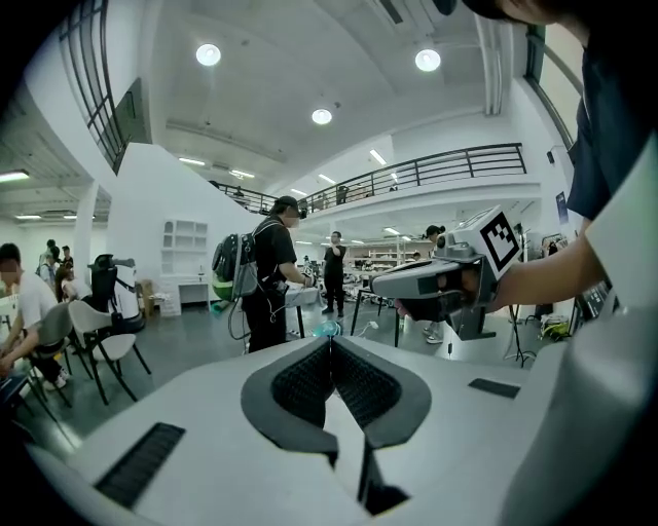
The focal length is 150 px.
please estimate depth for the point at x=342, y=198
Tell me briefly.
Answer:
The point at x=342, y=198 lies at roughly 588 cm from the camera.
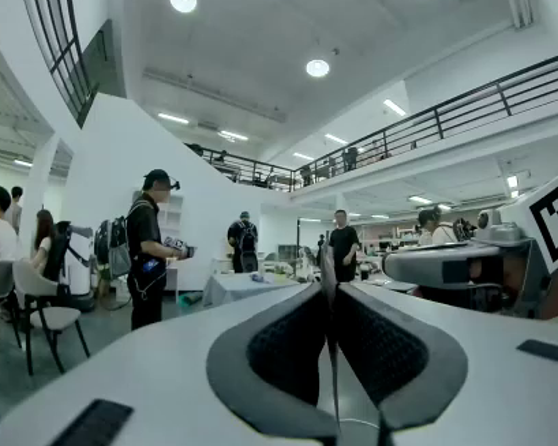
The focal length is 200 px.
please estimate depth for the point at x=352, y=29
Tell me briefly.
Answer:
The point at x=352, y=29 lies at roughly 377 cm from the camera.
